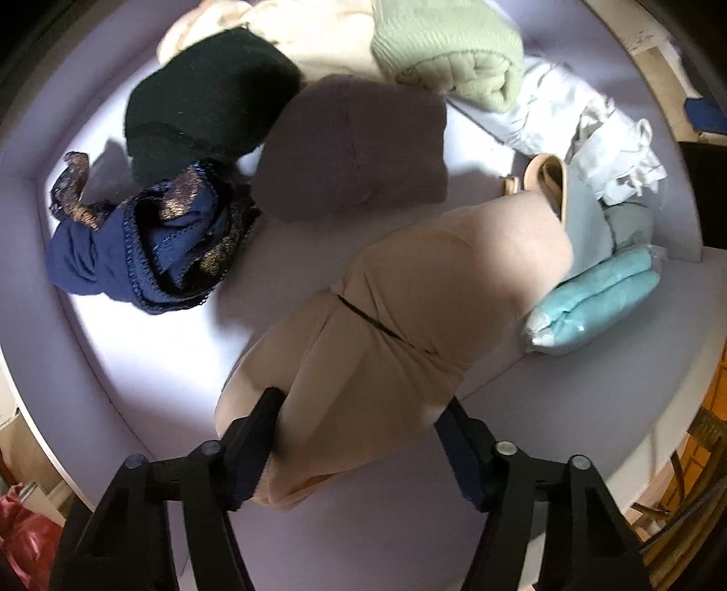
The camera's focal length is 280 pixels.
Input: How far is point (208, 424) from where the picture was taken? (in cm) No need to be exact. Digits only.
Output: 16
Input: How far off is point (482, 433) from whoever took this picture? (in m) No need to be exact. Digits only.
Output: 0.07
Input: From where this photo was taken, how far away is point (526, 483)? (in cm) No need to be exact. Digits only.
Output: 5
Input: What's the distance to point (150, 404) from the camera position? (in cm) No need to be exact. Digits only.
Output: 15
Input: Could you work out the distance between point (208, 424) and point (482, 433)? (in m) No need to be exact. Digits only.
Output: 0.17
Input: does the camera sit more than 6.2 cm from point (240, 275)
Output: yes
